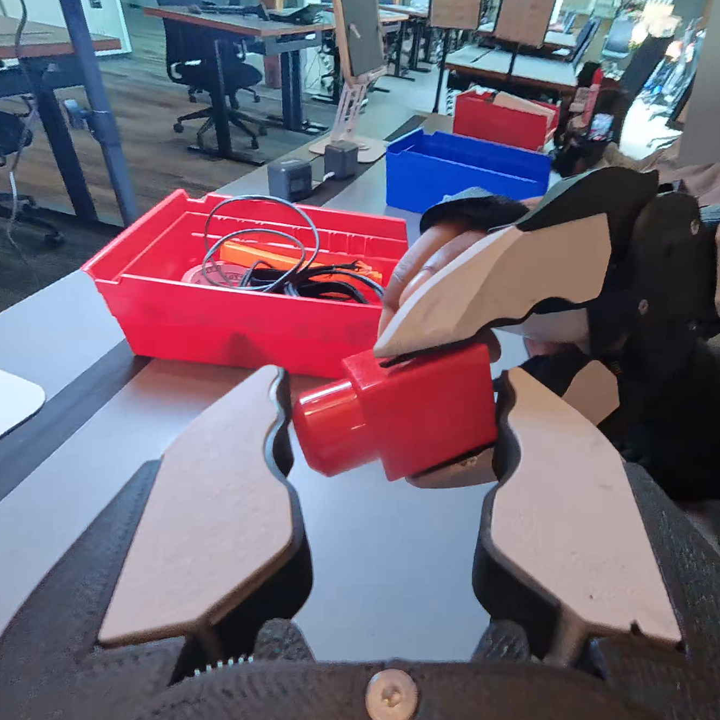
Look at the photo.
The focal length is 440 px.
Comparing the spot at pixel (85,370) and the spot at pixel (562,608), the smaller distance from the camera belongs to the spot at pixel (562,608).
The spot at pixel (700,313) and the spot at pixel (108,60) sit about six hundred eighty-five centimetres from each other.
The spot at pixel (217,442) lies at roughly ten centimetres from the camera.
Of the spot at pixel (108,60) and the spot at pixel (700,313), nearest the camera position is the spot at pixel (700,313).
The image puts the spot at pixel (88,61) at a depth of fifty-nine centimetres.
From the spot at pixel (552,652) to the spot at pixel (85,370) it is fifty centimetres.
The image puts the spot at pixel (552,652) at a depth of six centimetres.
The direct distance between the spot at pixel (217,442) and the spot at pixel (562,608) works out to seven centimetres.
